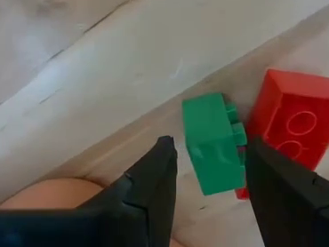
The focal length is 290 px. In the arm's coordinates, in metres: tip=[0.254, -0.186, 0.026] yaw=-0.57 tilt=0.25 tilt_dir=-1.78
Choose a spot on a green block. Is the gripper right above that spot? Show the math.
Green block: at (213, 143)
Where the gripper would land: (211, 146)
Gap right in the picture ≈ 0.001 m
Gap up in the picture ≈ 0.001 m
Picture right, in the arm's axes = (cos(yaw), sin(yaw)) = (cos(-0.57), sin(-0.57)) = (0.842, -0.540)
Picture up, in the arm's axes = (-sin(yaw), cos(yaw)) = (0.540, 0.842)
Move = gap right · picture right + gap up · picture up = 0.001 · (0.842, -0.540) + 0.001 · (0.540, 0.842) = (0.001, 0.000) m
Target = tip + move = (0.254, -0.186) + (0.001, 0.000) = (0.255, -0.186) m
Distance to move = √(0.001² + 0.000²) = 0.001 m
Lined up (within 0.02 m)? 0.001 < 0.02, so yes
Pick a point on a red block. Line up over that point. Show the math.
Red block: at (295, 127)
Where the gripper would land: (211, 146)
Gap right in the picture ≈ 0.038 m
Gap up in the picture ≈ -0.002 m
Picture right, in the arm's axes = (cos(yaw), sin(yaw)) = (cos(-0.57), sin(-0.57)) = (0.842, -0.540)
Picture up, in the arm's axes = (-sin(yaw), cos(yaw)) = (0.540, 0.842)
Move = gap right · picture right + gap up · picture up = 0.038 · (0.842, -0.540) + (-0.002) · (0.540, 0.842) = (0.031, -0.022) m
Target = tip + move = (0.254, -0.186) + (0.031, -0.022) = (0.285, -0.208) m
Distance to move = √(0.031² + (-0.022)²) = 0.038 m
Lined up before the move (within 0.02 m)? 0.038 ≥ 0.02, so no
